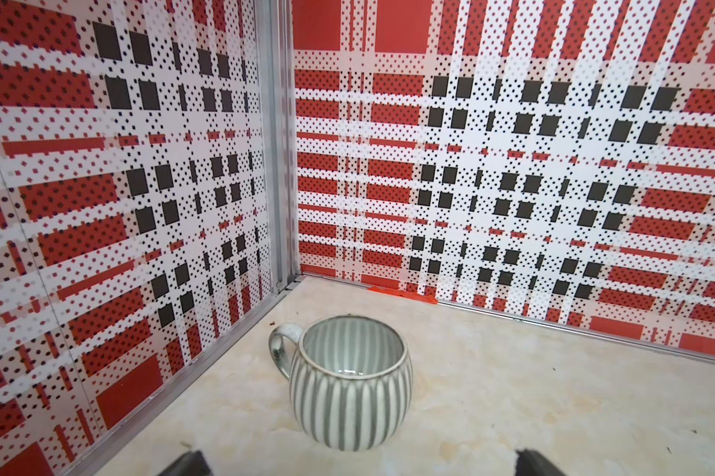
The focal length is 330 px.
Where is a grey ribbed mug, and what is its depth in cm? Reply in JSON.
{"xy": [358, 407], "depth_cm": 22.9}
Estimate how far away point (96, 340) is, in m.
0.293
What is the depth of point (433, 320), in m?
0.445
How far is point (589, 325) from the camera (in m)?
0.498
